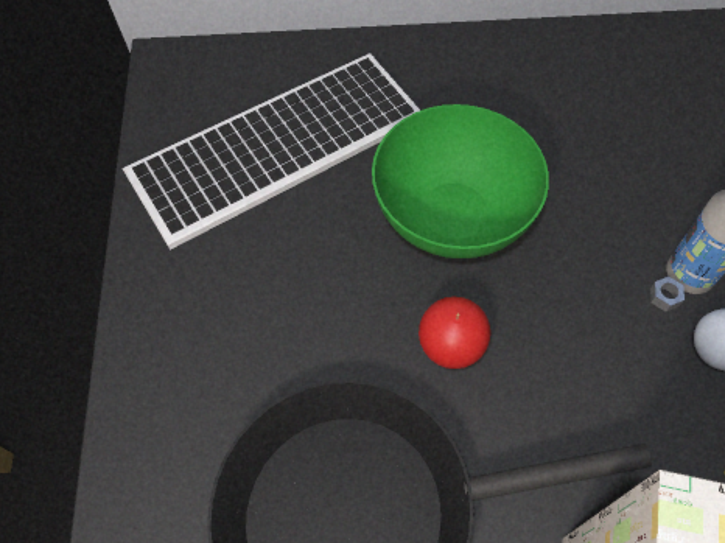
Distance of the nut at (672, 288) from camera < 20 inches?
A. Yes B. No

B.

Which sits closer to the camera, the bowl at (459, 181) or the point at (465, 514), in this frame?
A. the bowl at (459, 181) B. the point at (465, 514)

B.

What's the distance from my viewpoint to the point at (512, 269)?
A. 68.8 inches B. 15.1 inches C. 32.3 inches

C.

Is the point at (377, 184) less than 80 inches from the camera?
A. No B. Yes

B.

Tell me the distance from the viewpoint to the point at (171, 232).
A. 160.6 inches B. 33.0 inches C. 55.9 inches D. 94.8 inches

B.

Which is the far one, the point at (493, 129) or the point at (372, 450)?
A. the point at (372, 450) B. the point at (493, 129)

B.

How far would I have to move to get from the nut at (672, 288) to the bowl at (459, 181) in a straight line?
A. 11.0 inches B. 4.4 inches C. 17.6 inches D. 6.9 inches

A.

